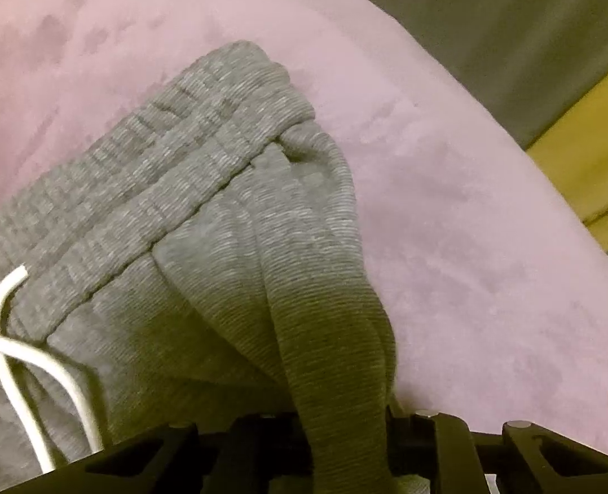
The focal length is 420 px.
sensor-to-pixel (x=475, y=81) distance - 0.914 m
pixel (x=422, y=17) depth value - 0.895 m
pixel (x=510, y=83)/pixel (x=410, y=212) farther from lens - Pixel (x=510, y=83)
foreground pick, pixel (x=164, y=78) vs pixel (x=317, y=220) - Pixel (x=317, y=220)
pixel (x=401, y=208) depth from viewpoint - 0.202 m
real distance pixel (x=401, y=208) to pixel (x=510, y=83) - 0.863 m
distance between pixel (x=422, y=17) and pixel (x=164, y=78) - 0.924 m
pixel (x=410, y=212) distance from pixel (x=475, y=81) - 0.892 m
